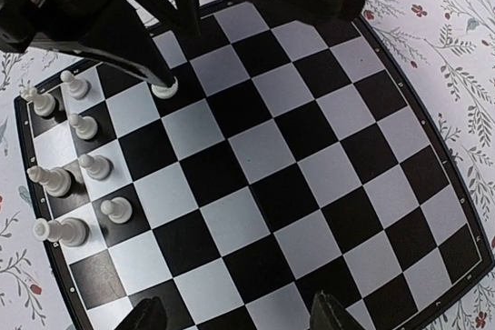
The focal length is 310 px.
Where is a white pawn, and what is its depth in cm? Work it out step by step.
Location: (116, 209)
Edges: (116, 197), (116, 223)
Size in pixels = 223 − 197 = 26 px
Physical size ≈ 1.5 cm
Depth = focal length × physical size / size in pixels = 310 × 1.5 / 26 = 17.9 cm
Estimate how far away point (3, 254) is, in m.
0.19
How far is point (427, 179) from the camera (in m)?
0.18
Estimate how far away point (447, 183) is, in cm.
17.8
